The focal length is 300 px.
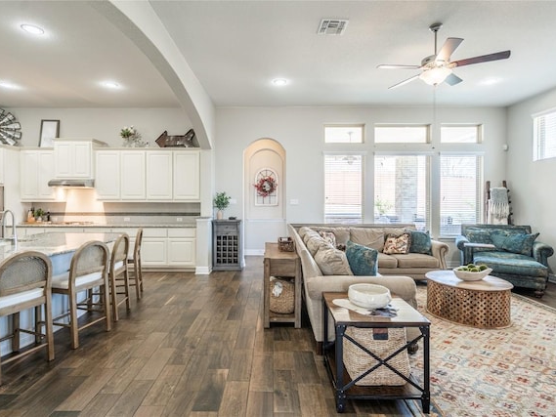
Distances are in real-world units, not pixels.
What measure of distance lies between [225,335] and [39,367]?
5.09 ft

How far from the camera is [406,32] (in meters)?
3.46

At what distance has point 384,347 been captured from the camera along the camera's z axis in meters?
2.07

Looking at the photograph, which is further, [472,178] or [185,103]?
[472,178]

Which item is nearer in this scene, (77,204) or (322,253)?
(322,253)

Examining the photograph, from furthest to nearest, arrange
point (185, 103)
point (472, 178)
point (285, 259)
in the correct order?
point (472, 178)
point (185, 103)
point (285, 259)

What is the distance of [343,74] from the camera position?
4612 millimetres

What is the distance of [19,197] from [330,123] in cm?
635

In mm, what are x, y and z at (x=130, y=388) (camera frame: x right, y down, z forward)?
(-1076, 1309, 2173)

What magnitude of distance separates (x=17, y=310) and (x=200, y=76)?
3.79 m

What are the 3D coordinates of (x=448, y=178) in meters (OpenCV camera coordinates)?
(3.49, -0.62, 6.31)

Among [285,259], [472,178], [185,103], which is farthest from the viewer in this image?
[472,178]

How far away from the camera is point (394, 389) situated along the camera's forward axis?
2.06 m

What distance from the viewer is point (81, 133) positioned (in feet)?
20.2

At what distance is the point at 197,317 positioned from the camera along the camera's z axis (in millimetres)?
3515

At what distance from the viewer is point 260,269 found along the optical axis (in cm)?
606

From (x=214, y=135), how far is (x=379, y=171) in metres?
3.50

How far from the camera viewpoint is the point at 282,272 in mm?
3282

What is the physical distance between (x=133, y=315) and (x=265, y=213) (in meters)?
4.73

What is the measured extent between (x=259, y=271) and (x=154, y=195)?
99.2 inches

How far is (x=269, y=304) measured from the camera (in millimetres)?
3270

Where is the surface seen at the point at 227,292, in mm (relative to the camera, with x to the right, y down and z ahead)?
(-764, 1259, 4506)

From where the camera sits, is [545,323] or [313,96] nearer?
[545,323]
